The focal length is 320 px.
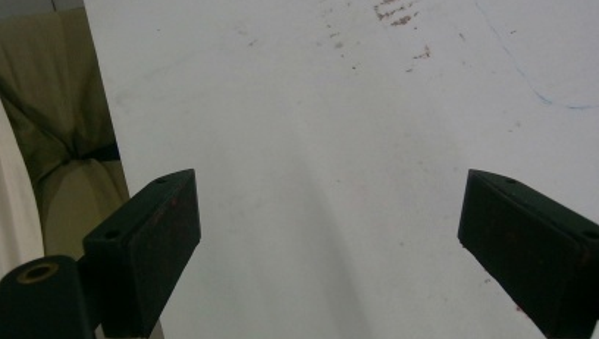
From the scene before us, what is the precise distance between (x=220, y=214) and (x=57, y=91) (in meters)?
0.297

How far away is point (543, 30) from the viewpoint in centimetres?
24.4

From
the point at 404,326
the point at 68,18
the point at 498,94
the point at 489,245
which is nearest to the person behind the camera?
the point at 489,245

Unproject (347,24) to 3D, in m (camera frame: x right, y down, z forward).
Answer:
(0.038, -0.116, 0.253)

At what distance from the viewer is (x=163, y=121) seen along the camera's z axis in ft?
0.788

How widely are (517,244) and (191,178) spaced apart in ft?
0.281

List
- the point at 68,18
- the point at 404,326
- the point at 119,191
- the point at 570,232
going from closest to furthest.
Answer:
the point at 570,232
the point at 404,326
the point at 119,191
the point at 68,18

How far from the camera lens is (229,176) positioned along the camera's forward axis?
0.743 feet

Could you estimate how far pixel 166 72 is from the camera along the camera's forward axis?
25.0 centimetres

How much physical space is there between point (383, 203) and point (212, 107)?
5.65 inches

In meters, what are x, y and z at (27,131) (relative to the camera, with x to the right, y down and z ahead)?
(-0.286, -0.040, 0.332)

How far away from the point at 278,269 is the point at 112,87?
0.628 ft

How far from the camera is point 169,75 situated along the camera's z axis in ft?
0.818

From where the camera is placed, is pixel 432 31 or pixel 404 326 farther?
pixel 432 31

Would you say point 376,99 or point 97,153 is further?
point 97,153

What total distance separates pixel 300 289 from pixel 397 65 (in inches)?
6.97

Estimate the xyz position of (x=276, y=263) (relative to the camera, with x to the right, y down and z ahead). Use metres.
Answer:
(-0.015, 0.062, 0.210)

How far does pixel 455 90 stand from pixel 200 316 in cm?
23.7

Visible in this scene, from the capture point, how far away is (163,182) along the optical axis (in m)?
0.087

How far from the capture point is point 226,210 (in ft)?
0.724

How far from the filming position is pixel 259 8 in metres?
0.260

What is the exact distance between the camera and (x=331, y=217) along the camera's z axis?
216mm
